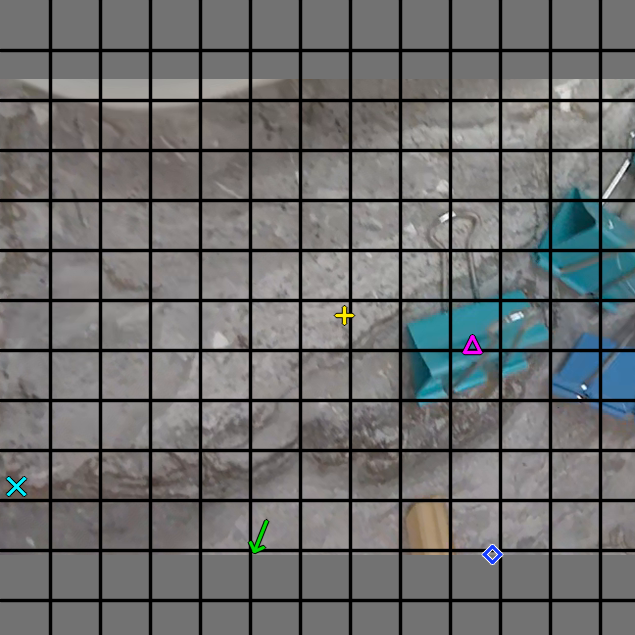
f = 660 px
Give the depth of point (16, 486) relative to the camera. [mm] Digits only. 244
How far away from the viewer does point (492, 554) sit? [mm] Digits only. 320
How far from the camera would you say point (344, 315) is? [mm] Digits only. 252
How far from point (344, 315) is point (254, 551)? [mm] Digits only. 96
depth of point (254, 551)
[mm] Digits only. 280
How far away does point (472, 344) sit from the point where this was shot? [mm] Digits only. 249
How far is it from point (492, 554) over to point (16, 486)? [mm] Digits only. 205
